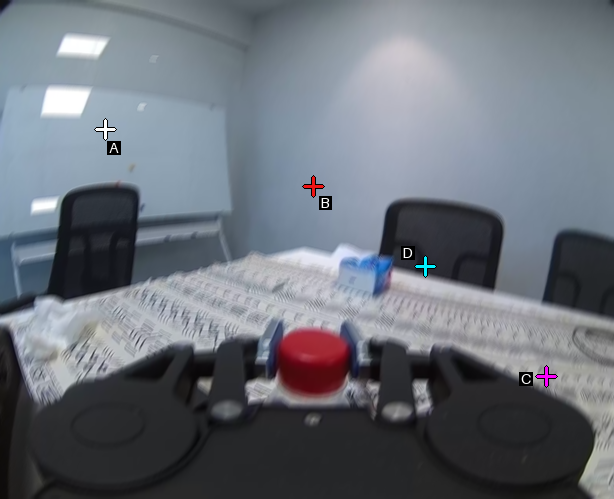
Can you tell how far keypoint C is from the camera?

1.1 feet

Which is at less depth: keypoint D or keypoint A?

Keypoint D

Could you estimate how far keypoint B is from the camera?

6.7 feet

